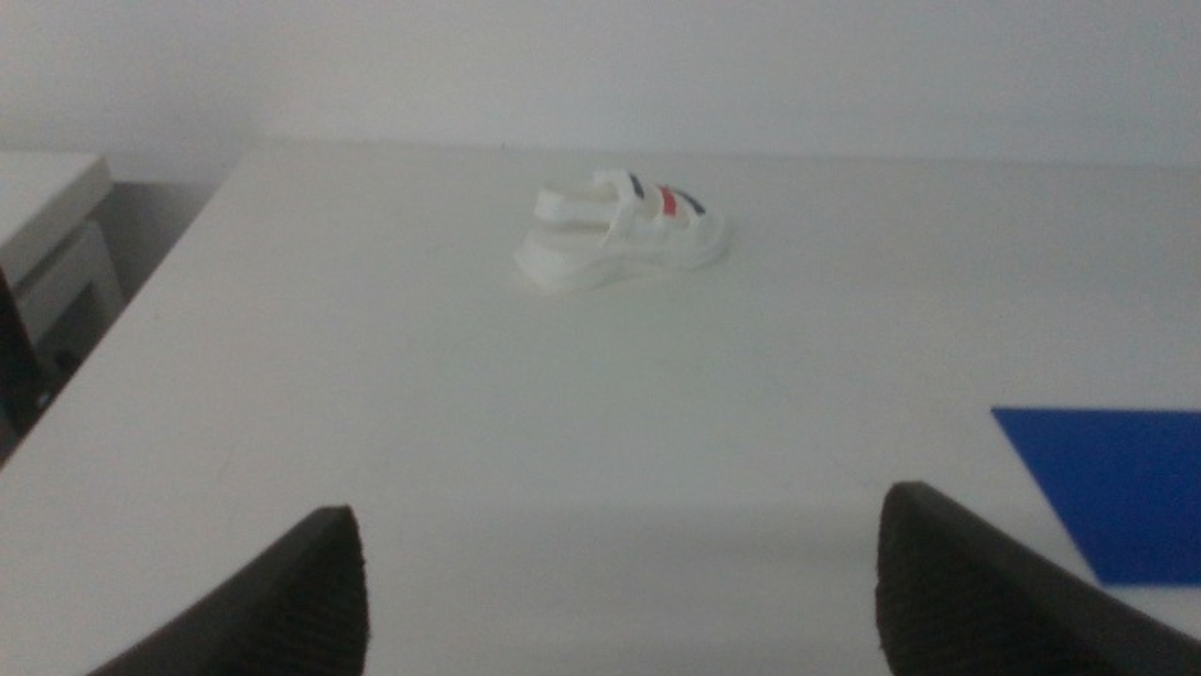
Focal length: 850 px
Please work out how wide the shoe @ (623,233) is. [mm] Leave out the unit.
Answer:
58
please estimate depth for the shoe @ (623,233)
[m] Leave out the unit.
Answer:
0.462
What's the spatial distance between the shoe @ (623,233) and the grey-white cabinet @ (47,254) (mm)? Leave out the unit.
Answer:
369
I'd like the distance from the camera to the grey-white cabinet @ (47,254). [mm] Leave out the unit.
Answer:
536
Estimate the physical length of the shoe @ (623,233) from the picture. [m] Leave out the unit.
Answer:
0.105
